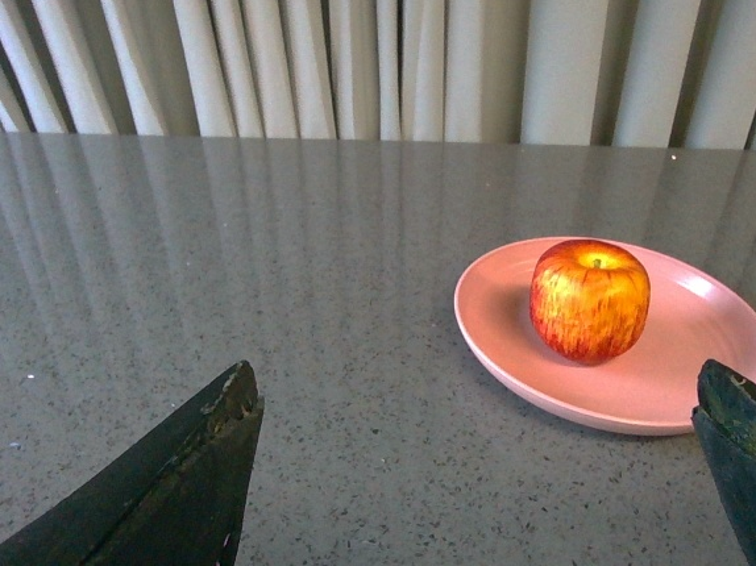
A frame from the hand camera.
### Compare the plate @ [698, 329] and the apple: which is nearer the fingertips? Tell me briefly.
The apple is nearest.

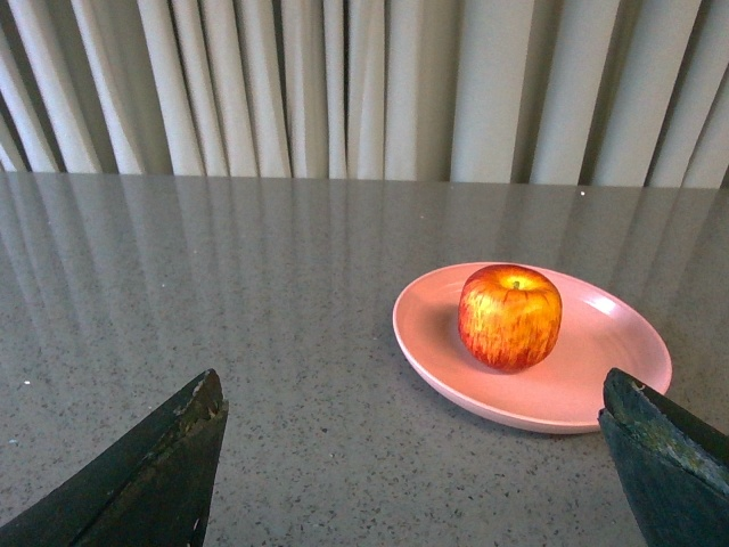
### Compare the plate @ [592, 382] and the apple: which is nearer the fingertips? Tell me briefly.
The apple is nearest.

